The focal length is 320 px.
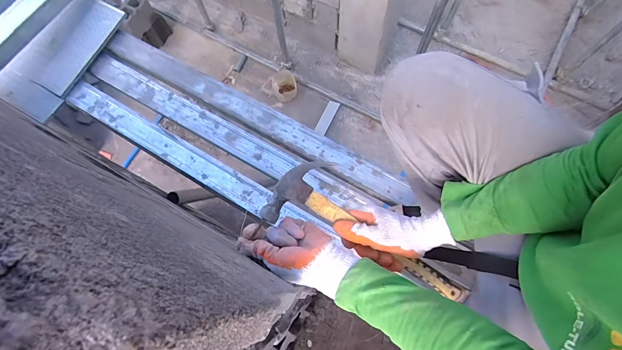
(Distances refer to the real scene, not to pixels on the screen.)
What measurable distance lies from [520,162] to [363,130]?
185.0cm

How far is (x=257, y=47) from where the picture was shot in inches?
95.16

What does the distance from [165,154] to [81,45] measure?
1.454 ft

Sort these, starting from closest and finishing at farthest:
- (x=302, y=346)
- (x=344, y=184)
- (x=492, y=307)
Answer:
1. (x=492, y=307)
2. (x=344, y=184)
3. (x=302, y=346)

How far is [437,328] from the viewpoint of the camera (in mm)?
367

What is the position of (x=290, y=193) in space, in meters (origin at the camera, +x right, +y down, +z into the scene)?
(-0.029, 0.028, 0.473)

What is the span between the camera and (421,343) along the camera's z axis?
37.4 cm

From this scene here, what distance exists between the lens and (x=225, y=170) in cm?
84.9

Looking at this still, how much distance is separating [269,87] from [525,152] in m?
2.08

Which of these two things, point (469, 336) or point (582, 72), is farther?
point (582, 72)

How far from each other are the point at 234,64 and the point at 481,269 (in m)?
2.30

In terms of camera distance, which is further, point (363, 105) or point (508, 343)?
point (363, 105)

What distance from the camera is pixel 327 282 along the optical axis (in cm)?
43.6

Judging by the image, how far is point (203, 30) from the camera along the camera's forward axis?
8.104 ft

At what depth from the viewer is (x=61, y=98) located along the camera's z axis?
92.6cm

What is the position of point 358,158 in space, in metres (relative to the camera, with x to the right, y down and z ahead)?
(0.124, -0.042, 0.835)

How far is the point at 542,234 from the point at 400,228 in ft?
0.58

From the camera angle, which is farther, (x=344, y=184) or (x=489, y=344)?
(x=344, y=184)

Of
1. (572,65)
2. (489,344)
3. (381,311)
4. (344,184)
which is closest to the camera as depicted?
(489,344)

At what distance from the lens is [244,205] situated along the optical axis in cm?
82.1

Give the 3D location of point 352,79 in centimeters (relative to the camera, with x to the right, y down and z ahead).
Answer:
(29.6, -68.9, 233.1)

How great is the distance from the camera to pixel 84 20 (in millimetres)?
961

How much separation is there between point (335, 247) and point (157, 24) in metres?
2.48
